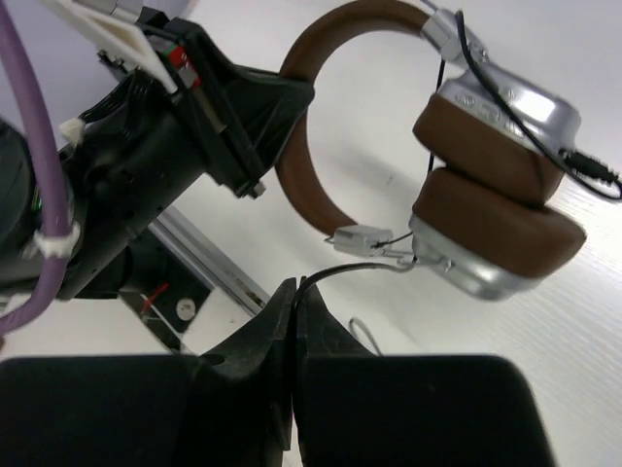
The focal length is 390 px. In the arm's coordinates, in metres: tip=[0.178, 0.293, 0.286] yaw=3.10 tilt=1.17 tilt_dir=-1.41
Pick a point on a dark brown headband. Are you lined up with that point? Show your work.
Dark brown headband: at (362, 17)
Going straight down, the gripper lands at: (423, 313)
Offset right in the picture: about 0.020 m, ignoring height (the point only appears left of the landing spot because of the viewpoint)
Offset up in the picture: about 0.152 m
Picture right, in the arm's axes = (cos(yaw), sin(yaw)) = (cos(3.10), sin(3.10)) = (-0.999, 0.042)
Picture up, in the arm's axes = (-sin(yaw), cos(yaw)) = (-0.042, -0.999)
Move = offset right * picture right + offset up * picture up = 0.020 * (-0.999, 0.042) + 0.152 * (-0.042, -0.999) = (-0.026, -0.151) m
Goal = tip + move = (0.178, 0.293) + (-0.026, -0.151) = (0.152, 0.142) m
Distance to move = sqrt((-0.026)^2 + (-0.151)^2) = 0.153 m
Lined up (within 0.02 m)? 0.153 >= 0.02, so no
